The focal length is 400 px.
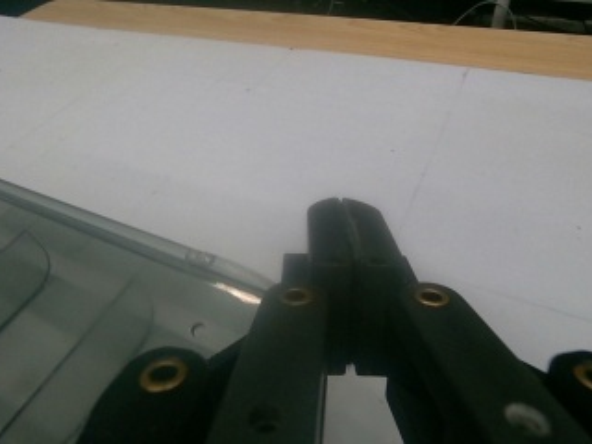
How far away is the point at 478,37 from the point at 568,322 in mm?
216

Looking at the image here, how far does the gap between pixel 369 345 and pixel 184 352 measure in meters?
0.04

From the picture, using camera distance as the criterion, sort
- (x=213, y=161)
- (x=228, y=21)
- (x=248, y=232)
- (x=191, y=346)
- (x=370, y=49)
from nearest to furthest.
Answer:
(x=191, y=346)
(x=248, y=232)
(x=213, y=161)
(x=370, y=49)
(x=228, y=21)

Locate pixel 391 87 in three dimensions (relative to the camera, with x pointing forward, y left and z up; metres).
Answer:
(0.236, -0.056, 0.079)

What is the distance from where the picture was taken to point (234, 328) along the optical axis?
13.4cm

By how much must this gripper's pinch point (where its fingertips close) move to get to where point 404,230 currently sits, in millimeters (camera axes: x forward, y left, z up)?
(52, -32, 3)

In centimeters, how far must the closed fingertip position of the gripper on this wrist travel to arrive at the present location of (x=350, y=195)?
7.3

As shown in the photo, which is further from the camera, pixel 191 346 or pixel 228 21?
pixel 228 21

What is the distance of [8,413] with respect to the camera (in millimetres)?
116

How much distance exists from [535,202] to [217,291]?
134mm

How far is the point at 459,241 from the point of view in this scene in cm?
15.6

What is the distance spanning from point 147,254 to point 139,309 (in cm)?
3.1

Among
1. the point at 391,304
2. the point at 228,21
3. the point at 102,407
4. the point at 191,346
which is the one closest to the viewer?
the point at 102,407

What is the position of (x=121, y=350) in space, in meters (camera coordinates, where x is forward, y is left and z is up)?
(0.127, 0.055, -0.040)

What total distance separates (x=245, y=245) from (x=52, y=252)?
8.0 cm

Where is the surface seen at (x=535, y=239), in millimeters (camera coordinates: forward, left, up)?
(152, -93, -7)

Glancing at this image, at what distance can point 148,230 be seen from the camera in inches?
7.30

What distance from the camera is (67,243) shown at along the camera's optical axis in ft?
0.57

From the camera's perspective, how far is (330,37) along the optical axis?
292 millimetres

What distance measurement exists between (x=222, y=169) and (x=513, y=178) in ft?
0.45

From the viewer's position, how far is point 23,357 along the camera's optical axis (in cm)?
13.2

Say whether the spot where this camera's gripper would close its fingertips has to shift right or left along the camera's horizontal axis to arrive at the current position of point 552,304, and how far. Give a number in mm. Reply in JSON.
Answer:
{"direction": "right", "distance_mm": 75}

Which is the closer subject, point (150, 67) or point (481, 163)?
point (481, 163)

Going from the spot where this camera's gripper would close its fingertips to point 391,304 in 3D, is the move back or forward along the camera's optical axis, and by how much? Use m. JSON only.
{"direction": "back", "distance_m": 0.039}

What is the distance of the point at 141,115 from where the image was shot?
25.3 centimetres

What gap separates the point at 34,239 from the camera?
0.18 meters
